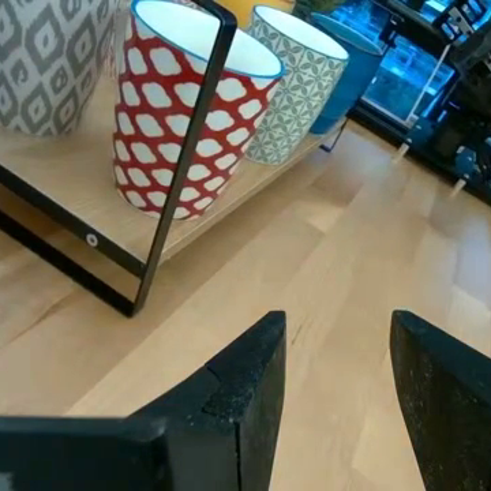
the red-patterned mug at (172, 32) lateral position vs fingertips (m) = left 0.070
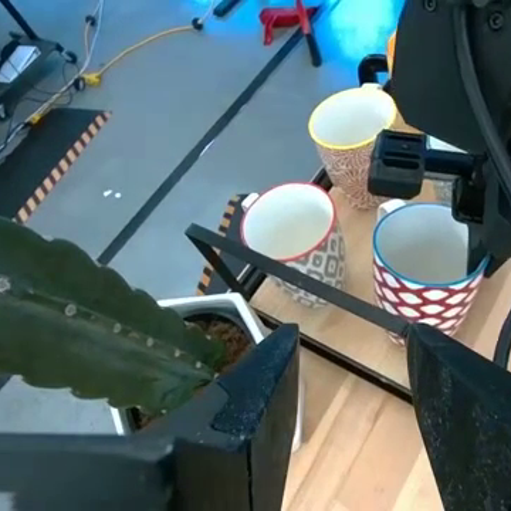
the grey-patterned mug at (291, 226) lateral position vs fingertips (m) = left 0.028
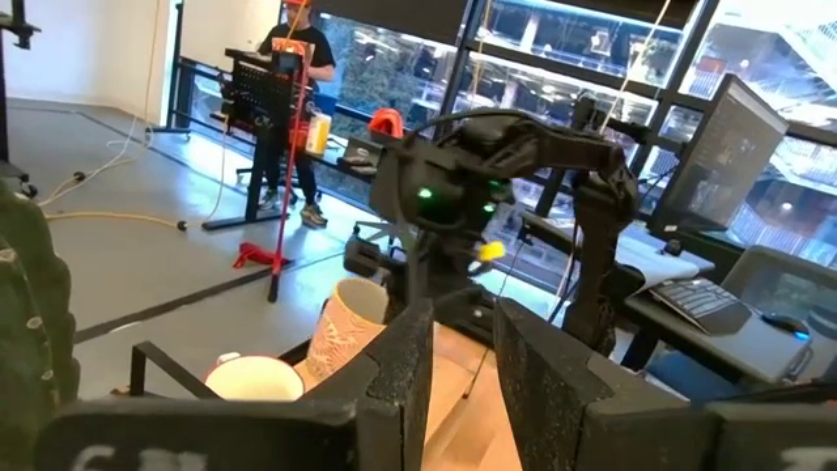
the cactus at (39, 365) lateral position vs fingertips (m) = left 0.184
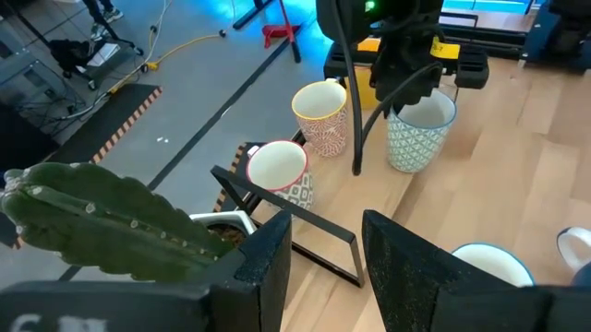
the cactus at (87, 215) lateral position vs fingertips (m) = left 0.147
